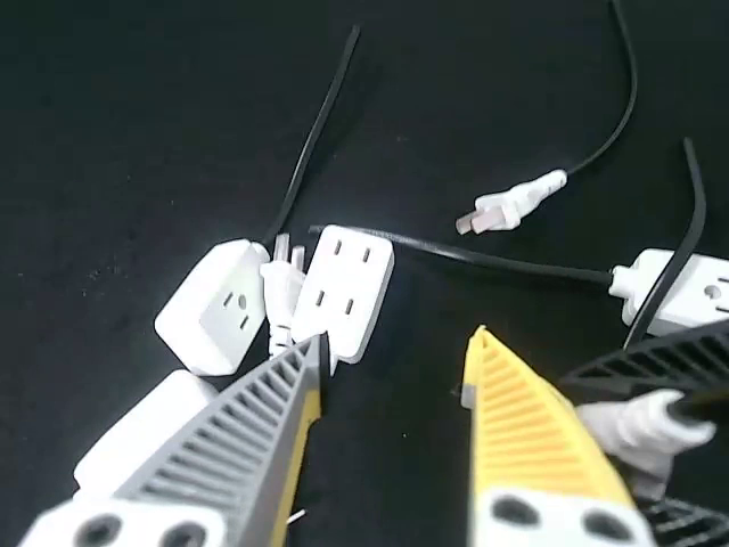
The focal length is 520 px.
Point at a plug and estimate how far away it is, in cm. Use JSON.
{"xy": [278, 285], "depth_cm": 20.4}
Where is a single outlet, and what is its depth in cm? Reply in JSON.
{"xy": [211, 318], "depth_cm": 18.3}
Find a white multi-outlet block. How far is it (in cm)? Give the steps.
Location: (343, 285)
Edge pixels: (302, 287), (378, 313)
Span in the image = sqrt((378 - 302)^2 + (313 - 287)^2) = 80 px
Actual span: about 3.2 cm
Distance = focal length * actual span / span in the image = 520 * 3.2 / 80 = 20.8 cm
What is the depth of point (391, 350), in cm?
20.7
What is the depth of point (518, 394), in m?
0.098
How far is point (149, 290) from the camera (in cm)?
22.6
